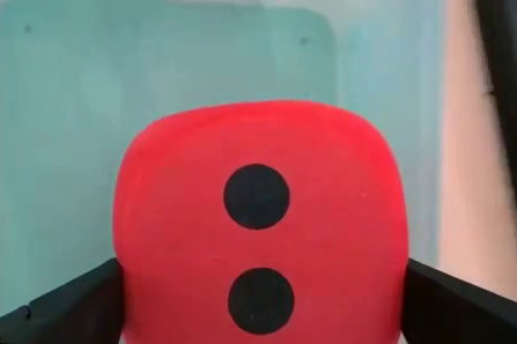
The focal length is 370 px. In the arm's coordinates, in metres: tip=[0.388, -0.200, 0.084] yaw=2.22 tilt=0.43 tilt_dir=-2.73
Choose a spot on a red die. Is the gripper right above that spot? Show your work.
Red die: at (261, 223)
Spot straight below the gripper: (257, 271)
Gap right in the picture ~ -0.002 m
Gap up in the picture ~ 0.014 m
Picture right, in the arm's axes = (cos(yaw), sin(yaw)) = (cos(2.22), sin(2.22)) = (-0.605, 0.797)
Picture up, in the arm's axes = (-sin(yaw), cos(yaw)) = (-0.797, -0.605)
Move = gap right * picture right + gap up * picture up = -0.002 * (-0.605, 0.797) + 0.014 * (-0.797, -0.605) = (-0.010, -0.010) m
New position = tip + move = (0.388, -0.200) + (-0.010, -0.010) = (0.378, -0.210) m
Distance to move = sqrt((-0.010)**2 + (-0.010)**2) = 0.014 m
Lined up (within 0.02 m)? 0.014 < 0.02, so yes
